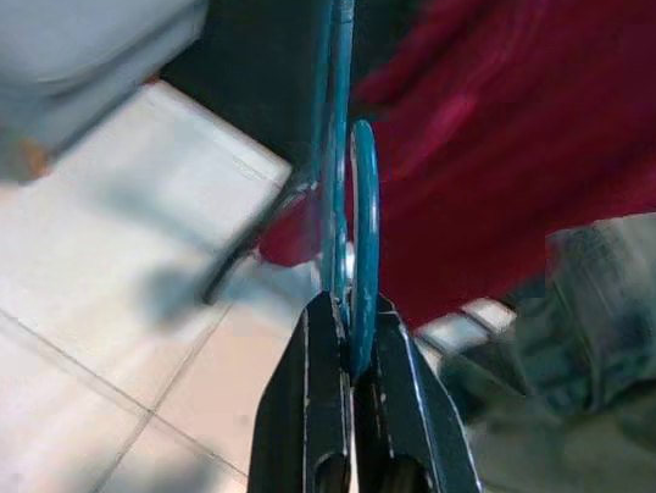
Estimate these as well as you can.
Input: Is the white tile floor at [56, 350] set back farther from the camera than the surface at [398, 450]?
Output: Yep.
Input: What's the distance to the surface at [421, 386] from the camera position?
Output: 76 millimeters.
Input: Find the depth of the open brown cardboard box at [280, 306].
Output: Open brown cardboard box not found.
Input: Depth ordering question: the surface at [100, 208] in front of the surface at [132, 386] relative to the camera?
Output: Nope.
